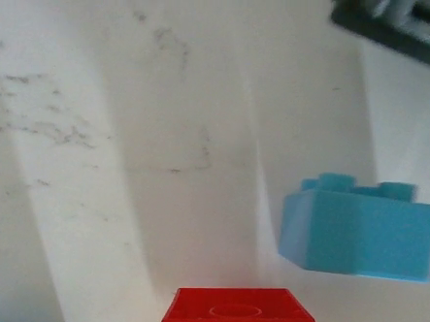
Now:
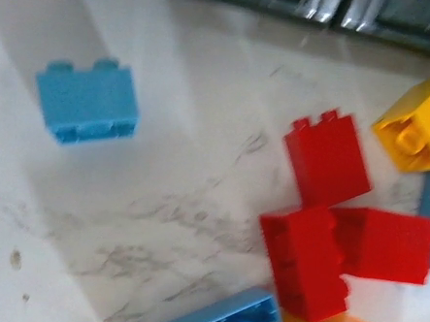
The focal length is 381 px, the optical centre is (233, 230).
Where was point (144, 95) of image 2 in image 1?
hidden
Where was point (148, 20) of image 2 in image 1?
out of view
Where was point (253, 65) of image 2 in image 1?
out of view
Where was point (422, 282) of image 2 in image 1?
out of view
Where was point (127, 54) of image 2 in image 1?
[396, 158]
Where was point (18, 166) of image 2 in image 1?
[222, 268]
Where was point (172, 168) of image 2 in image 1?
[405, 318]
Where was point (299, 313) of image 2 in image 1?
out of view
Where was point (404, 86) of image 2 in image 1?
out of view
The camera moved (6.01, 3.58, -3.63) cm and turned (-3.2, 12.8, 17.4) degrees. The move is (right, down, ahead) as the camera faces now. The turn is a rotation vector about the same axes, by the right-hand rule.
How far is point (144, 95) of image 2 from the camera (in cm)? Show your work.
Match in image 1: hidden, so can't triangulate
Estimated depth ≈ 16.6 cm
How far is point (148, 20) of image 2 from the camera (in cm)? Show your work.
Match in image 1: out of view, so can't triangulate
Estimated depth ≈ 16.5 cm
